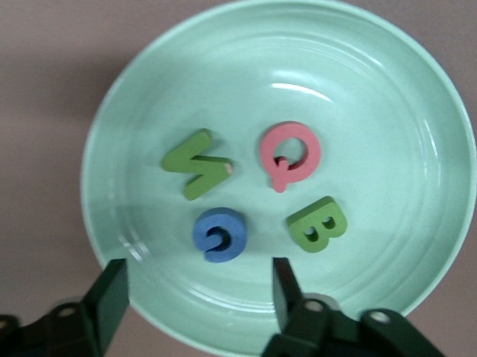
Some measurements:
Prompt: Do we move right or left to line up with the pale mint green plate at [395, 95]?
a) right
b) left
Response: a) right

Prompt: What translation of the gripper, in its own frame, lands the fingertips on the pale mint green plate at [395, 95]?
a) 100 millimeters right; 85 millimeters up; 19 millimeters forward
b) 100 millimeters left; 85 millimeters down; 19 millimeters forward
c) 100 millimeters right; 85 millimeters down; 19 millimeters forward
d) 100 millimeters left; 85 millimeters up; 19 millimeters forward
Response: a) 100 millimeters right; 85 millimeters up; 19 millimeters forward

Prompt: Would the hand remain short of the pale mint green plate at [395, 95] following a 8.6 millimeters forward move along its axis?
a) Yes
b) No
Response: a) Yes

